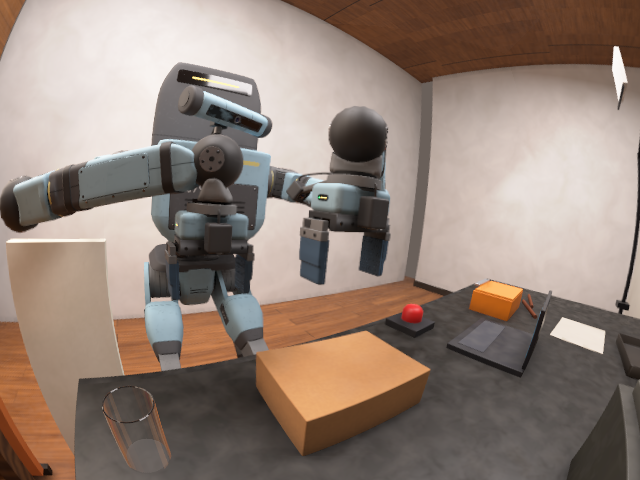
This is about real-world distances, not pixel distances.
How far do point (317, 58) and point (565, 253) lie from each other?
3573 mm

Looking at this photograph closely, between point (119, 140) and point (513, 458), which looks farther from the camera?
point (119, 140)

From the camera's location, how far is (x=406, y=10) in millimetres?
2100

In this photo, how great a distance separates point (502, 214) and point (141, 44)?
419.7 cm

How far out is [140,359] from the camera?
141.8 centimetres

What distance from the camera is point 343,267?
3352 mm

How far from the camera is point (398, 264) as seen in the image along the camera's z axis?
13.432 feet

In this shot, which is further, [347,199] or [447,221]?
[447,221]

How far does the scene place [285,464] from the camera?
0.249 meters

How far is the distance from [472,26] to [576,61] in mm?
1467

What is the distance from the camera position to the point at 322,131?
2.813 metres

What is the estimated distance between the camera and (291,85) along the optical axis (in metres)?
2.475

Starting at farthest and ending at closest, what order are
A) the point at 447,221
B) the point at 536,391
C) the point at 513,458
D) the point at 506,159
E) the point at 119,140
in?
the point at 447,221 → the point at 506,159 → the point at 119,140 → the point at 536,391 → the point at 513,458

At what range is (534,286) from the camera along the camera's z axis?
100.96 inches

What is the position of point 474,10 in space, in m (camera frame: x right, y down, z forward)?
(1.559, -2.316, 1.777)

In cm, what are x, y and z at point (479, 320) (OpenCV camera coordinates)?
(47.9, 24.2, 70.8)

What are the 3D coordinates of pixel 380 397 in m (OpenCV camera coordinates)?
(0.079, 0.206, 0.314)

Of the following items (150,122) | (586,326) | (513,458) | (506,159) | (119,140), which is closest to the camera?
(513,458)

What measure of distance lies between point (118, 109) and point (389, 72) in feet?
11.071

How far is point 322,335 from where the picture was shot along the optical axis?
2.203 metres

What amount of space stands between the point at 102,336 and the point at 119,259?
5.278 ft

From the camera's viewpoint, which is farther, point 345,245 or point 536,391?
point 345,245

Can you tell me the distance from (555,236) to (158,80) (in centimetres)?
427.4
